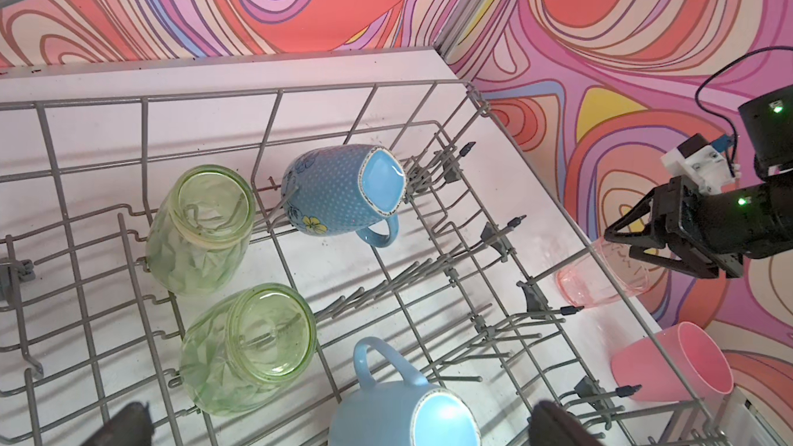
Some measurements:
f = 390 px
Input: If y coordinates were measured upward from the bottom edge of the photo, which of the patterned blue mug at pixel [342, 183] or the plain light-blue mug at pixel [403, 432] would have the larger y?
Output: the patterned blue mug
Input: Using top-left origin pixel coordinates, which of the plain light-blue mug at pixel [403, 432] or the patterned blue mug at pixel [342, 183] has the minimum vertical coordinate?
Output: the patterned blue mug
